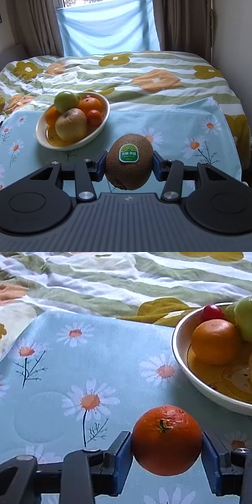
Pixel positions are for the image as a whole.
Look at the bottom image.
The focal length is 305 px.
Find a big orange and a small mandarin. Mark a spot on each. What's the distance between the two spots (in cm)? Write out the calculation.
Big orange: pixel (215, 340), depth ~ 34.1 cm
Small mandarin: pixel (167, 440), depth ~ 13.4 cm
Difference across the image ~ 8.4 cm
Depth difference = 34.1 - 13.4 = 20.7 cm
Distance = sqrt(difference across the image**2 + depth difference**2) = sqrt(8.4**2 + 20.7**2) = 22.3 cm
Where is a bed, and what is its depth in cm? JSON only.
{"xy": [132, 266], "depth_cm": 100.4}
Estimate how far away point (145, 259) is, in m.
1.03
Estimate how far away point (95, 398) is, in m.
0.33
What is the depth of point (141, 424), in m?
0.14
